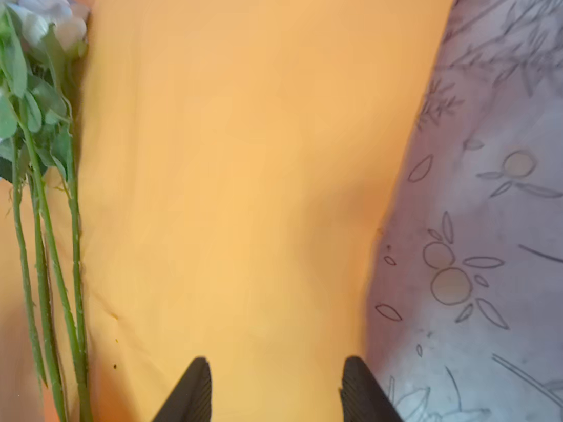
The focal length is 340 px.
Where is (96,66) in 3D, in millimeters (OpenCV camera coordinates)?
(-175, -128, 315)

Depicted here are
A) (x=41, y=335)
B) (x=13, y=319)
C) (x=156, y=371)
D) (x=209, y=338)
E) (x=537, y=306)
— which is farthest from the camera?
(x=13, y=319)

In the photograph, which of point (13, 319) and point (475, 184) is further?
point (13, 319)

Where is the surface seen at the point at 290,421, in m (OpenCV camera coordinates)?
(0.004, 0.084, 0.156)

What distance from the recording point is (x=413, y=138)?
129 millimetres

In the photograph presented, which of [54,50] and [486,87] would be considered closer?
[486,87]

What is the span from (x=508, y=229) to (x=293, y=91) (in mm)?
104

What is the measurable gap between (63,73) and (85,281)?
194 mm

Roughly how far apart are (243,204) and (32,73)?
0.927ft

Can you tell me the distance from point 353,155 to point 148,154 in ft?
0.522

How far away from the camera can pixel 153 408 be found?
21.6 centimetres

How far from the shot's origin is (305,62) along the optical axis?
0.528 ft

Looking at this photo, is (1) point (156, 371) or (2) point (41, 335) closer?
(1) point (156, 371)

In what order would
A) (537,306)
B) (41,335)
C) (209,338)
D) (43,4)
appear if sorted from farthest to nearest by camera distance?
1. (41,335)
2. (43,4)
3. (209,338)
4. (537,306)

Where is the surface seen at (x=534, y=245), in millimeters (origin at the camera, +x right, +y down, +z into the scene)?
(76, 9, 105)

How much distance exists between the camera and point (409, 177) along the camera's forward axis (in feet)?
0.424

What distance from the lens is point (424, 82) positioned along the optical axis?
5.01 inches

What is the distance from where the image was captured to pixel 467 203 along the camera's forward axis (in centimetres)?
11.7

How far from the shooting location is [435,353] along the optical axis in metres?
0.122

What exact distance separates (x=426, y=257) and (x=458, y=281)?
0.039 feet

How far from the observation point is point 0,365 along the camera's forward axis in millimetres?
405

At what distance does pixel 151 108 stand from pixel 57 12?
6.60 inches

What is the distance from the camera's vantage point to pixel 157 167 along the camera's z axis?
0.764ft
